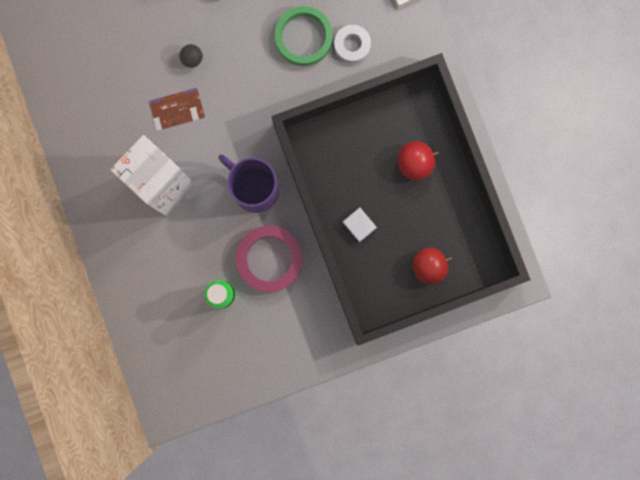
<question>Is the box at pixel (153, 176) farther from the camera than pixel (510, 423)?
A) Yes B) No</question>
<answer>B</answer>
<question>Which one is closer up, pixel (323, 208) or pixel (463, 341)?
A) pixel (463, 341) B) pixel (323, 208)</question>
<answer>B</answer>
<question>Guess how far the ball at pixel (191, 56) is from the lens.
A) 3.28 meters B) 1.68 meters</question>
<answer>B</answer>
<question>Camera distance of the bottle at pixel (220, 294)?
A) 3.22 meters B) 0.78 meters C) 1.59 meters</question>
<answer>C</answer>
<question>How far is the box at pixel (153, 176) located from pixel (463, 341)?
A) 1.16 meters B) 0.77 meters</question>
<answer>A</answer>
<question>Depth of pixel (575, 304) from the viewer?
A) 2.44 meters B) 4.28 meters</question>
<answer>A</answer>
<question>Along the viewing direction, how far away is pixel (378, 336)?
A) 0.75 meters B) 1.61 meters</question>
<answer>B</answer>
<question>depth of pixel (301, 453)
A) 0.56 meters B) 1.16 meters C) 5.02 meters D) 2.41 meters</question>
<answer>D</answer>
